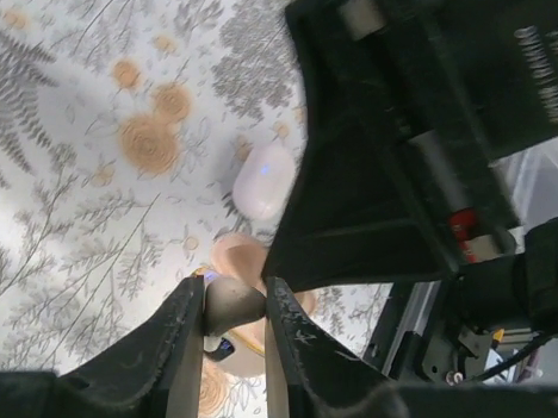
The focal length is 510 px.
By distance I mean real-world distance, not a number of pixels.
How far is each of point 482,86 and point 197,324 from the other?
10.1 cm

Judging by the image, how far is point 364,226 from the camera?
0.592ft

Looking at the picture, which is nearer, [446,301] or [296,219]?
[296,219]

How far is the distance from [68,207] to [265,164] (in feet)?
0.477

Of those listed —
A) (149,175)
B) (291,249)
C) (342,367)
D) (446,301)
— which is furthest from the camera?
(446,301)

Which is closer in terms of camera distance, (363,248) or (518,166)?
(363,248)

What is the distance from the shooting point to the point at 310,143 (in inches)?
6.56

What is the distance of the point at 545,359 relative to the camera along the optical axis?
54.1 centimetres

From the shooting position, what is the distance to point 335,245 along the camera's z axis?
193mm

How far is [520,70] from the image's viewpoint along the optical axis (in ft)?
0.464

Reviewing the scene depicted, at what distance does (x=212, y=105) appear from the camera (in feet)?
1.335

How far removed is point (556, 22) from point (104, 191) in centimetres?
27.8

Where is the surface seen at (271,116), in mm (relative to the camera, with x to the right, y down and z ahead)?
(-8, -78, 437)

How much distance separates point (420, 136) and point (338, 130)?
2.5 cm

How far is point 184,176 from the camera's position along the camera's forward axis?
14.71 inches

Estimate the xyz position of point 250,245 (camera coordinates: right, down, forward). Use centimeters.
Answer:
(-1.2, 1.6, 21.9)

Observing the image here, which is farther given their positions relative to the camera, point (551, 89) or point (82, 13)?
point (82, 13)

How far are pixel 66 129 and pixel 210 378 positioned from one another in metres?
0.194

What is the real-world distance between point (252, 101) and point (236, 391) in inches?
9.04

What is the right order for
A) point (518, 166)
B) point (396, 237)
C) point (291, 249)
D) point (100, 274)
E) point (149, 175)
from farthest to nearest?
point (518, 166) → point (149, 175) → point (100, 274) → point (291, 249) → point (396, 237)

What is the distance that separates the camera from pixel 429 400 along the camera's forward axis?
3.3 cm

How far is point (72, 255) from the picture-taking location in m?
0.313

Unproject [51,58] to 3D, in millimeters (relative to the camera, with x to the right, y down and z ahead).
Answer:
(-157, -103, 344)
